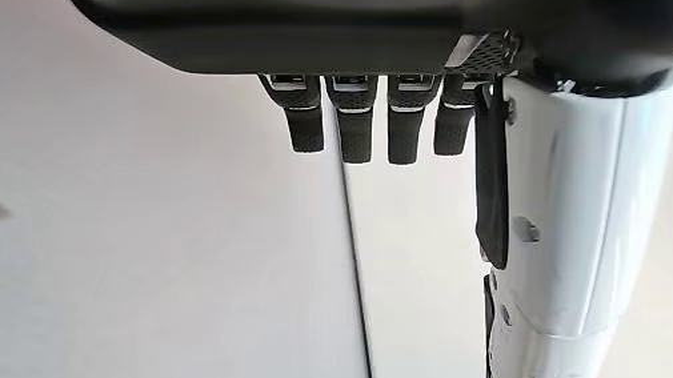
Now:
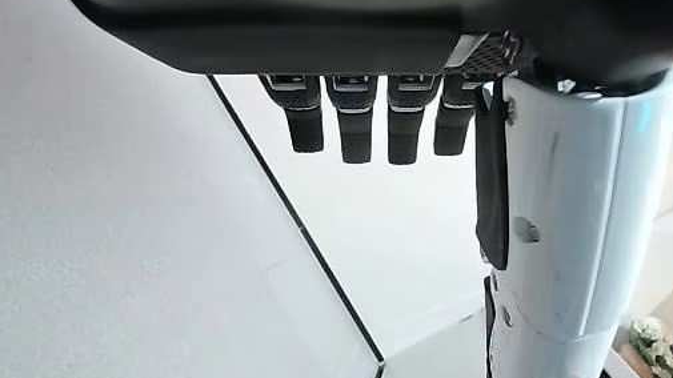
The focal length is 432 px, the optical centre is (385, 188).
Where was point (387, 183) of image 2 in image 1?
[456, 254]
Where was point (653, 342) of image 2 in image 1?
out of view
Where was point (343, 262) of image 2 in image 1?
[380, 312]
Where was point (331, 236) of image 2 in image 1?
[380, 281]
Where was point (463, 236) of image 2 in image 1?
hidden
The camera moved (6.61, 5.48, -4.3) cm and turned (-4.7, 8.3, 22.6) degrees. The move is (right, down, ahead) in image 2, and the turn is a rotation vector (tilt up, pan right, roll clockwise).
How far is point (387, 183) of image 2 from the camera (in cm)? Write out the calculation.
In image 1: (456, 254)
Lens distortion: small
Without the rotation = (456, 254) rotated by (4.7, -8.3, -22.6) degrees = (407, 199)
Disparity in x = 407 - 387 = 20 px
Pixels from centre = 407 - 385 = 22 px
Depth = (focal length * move right - pixels from centre * move ahead) / disparity = (432 * 6.61 - 22 * (-4.3)) / 20 = (2855.52 - (-94.6)) / 20 = 2950.12 / 20 = 147.5 cm
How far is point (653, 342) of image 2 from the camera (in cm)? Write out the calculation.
In image 1: out of view, so can't triangulate
Depth by eye ≈ 108.4 cm
